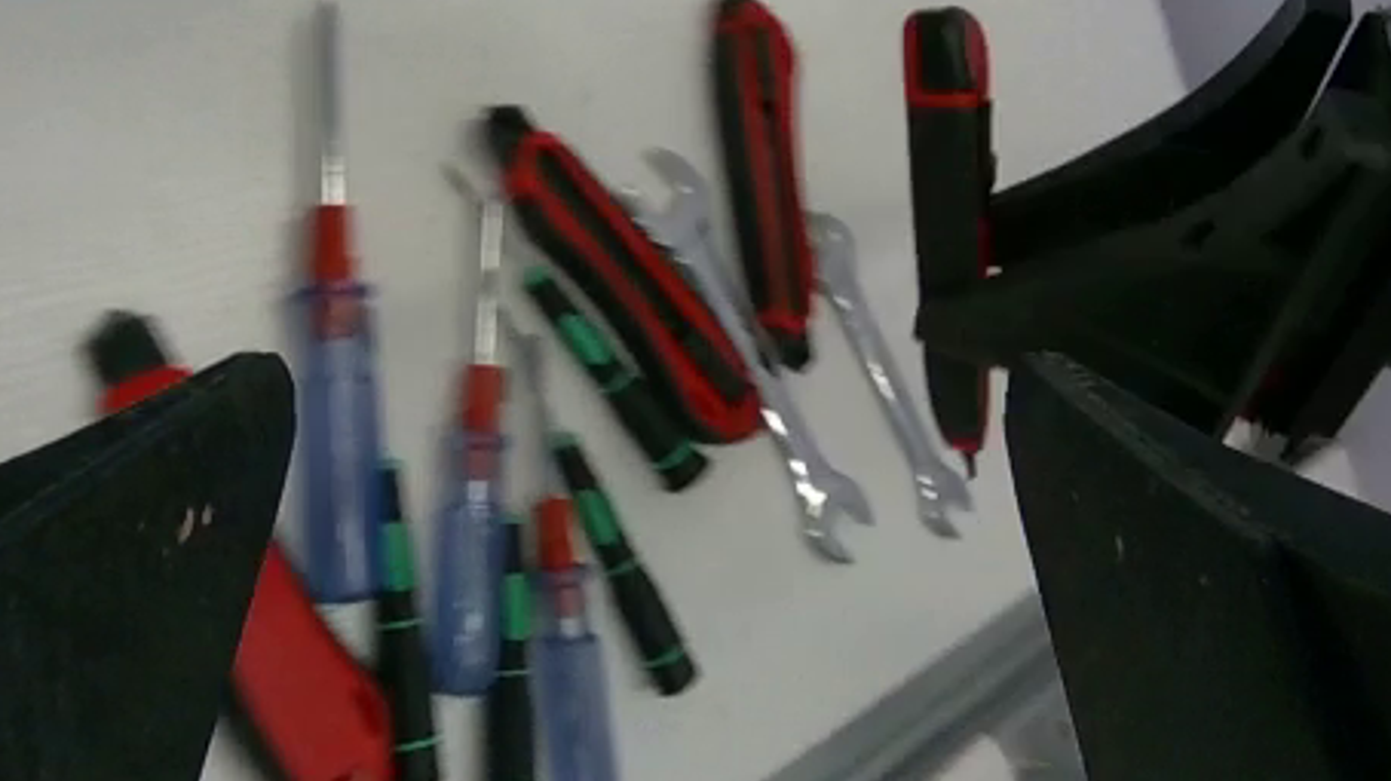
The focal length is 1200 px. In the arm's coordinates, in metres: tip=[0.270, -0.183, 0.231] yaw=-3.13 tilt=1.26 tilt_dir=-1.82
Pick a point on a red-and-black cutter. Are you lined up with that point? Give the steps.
Red-and-black cutter: at (583, 231)
Going straight down, the gripper lands at: (132, 497)
Error right in the picture: about 0.135 m
Error up in the picture: about 0.099 m
Picture right, in the arm's axes = (cos(yaw), sin(yaw)) = (cos(-3.13), sin(-3.13)) = (-1.000, -0.012)
Picture up, in the arm's axes = (-sin(yaw), cos(yaw)) = (0.012, -1.000)
Move = error right * picture right + error up * picture up = 0.135 * (-1.000, -0.012) + 0.099 * (0.012, -1.000) = (-0.134, -0.101) m
Target = tip + move = (0.270, -0.183) + (-0.134, -0.101) = (0.136, -0.284) m
Length of the move = sqrt((-0.134)^2 + (-0.101)^2) = 0.168 m
Lined up (within 0.02 m)? 0.168 >= 0.02, so no
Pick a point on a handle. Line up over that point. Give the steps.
Handle: at (672, 457)
Going straight down, the gripper lands at: (132, 497)
Error right in the picture: about 0.179 m
Error up in the picture: about 0.023 m
Picture right, in the arm's axes = (cos(yaw), sin(yaw)) = (cos(-3.13), sin(-3.13)) = (-1.000, -0.012)
Picture up, in the arm's axes = (-sin(yaw), cos(yaw)) = (0.012, -1.000)
Move = error right * picture right + error up * picture up = 0.179 * (-1.000, -0.012) + 0.023 * (0.012, -1.000) = (-0.179, -0.025) m
Target = tip + move = (0.270, -0.183) + (-0.179, -0.025) = (0.091, -0.208) m
Length of the move = sqrt((-0.179)^2 + (-0.025)^2) = 0.181 m
Lined up before moving (within 0.02 m)? 0.181 >= 0.02, so no
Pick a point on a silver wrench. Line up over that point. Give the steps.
Silver wrench: at (939, 488)
Going straight down, the gripper lands at: (132, 497)
Error right in the picture: about 0.337 m
Error up in the picture: about 0.021 m
Picture right, in the arm's axes = (cos(yaw), sin(yaw)) = (cos(-3.13), sin(-3.13)) = (-1.000, -0.012)
Picture up, in the arm's axes = (-sin(yaw), cos(yaw)) = (0.012, -1.000)
Move = error right * picture right + error up * picture up = 0.337 * (-1.000, -0.012) + 0.021 * (0.012, -1.000) = (-0.337, -0.025) m
Target = tip + move = (0.270, -0.183) + (-0.337, -0.025) = (-0.067, -0.208) m
Length of the move = sqrt((-0.337)^2 + (-0.025)^2) = 0.338 m
Lined up before moving (within 0.02 m)? 0.338 >= 0.02, so no
